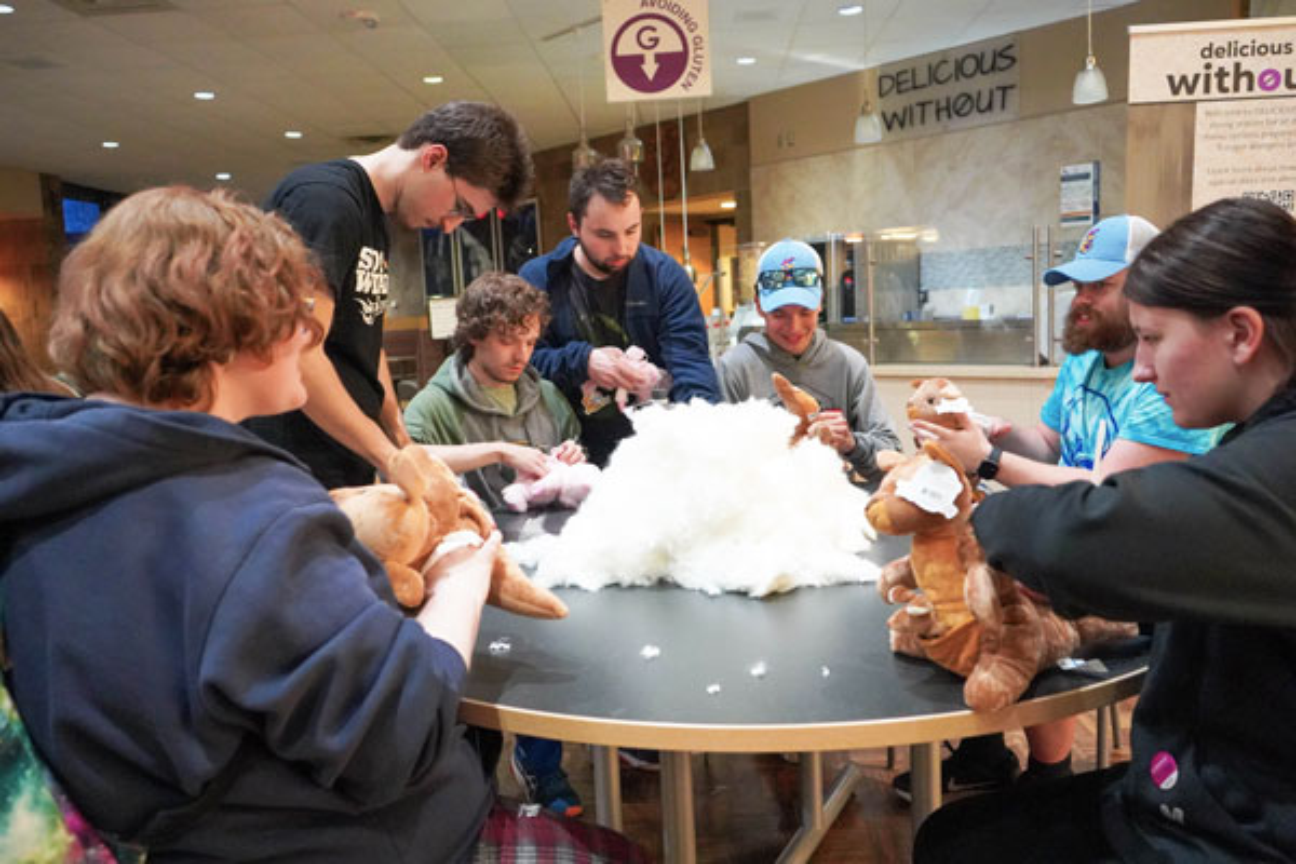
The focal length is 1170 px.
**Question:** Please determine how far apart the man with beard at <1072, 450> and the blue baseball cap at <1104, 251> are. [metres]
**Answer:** 0.419

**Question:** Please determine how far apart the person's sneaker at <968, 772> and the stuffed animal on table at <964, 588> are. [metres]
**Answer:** 1.358

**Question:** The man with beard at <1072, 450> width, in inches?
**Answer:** 22.3

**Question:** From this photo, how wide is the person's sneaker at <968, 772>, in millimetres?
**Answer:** 112

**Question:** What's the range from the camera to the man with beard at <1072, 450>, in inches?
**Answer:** 94.7

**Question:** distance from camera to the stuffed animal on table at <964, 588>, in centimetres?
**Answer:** 152.8

